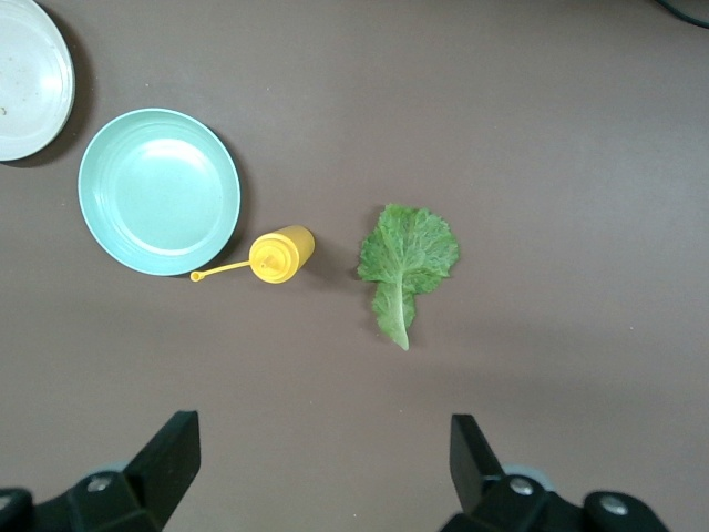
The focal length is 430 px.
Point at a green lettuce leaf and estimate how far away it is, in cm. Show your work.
Position in the image: (407, 262)
Endpoints: (375, 314), (431, 212)
Size in pixels = √((431 - 375)² + (314 - 212)²) = 116 px
Actual size ≈ 14.3 cm
Distance from the camera = focal length · actual size / size in pixels = 430 · 14.3 / 116 = 53.0 cm
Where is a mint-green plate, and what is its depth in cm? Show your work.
Position in the image: (160, 192)
Endpoints: (159, 109), (159, 275)
Size in pixels = 275 - 109 = 166 px
Actual size ≈ 19.9 cm
Distance from the camera = focal length · actual size / size in pixels = 430 · 19.9 / 166 = 51.5 cm
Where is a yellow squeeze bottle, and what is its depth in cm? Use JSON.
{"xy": [283, 255], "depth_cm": 39.1}
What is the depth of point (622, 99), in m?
0.50
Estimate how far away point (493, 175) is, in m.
0.52
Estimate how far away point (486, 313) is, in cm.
54.6
